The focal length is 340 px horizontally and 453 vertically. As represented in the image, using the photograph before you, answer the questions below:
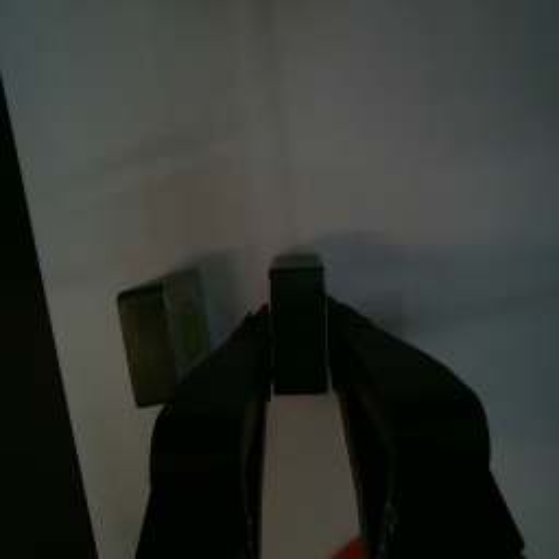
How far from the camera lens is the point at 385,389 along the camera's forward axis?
8.0 centimetres

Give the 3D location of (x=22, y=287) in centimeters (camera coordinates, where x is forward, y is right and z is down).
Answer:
(17.9, -13.7, 0.3)

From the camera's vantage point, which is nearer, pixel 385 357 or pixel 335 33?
pixel 385 357

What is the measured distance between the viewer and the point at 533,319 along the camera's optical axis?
0.15 metres

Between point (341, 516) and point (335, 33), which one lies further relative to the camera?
point (341, 516)

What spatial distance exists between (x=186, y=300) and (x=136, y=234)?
1.63 inches

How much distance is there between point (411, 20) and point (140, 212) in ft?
0.45

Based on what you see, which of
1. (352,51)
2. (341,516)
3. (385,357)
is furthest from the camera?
(341,516)

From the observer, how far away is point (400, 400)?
76mm

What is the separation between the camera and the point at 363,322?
11.6 centimetres

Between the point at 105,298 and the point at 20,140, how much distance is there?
0.235ft

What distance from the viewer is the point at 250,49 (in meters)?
0.15

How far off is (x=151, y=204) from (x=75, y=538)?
0.15m

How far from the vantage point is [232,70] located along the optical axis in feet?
0.50

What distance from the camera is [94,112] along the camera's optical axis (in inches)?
6.38

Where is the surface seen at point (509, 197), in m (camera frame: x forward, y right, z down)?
(0.144, 0.098, -0.027)

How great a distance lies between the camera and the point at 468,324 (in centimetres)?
15.3

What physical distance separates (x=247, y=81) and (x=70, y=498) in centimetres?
19.4

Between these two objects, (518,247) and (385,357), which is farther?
(518,247)

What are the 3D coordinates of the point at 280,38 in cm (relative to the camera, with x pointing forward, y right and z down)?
(14.8, 0.0, -7.9)

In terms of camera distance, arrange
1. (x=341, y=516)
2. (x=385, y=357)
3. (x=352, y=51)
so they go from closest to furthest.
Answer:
(x=385, y=357), (x=352, y=51), (x=341, y=516)

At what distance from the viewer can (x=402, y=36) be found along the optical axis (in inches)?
5.59

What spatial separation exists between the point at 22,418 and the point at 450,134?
0.24 m
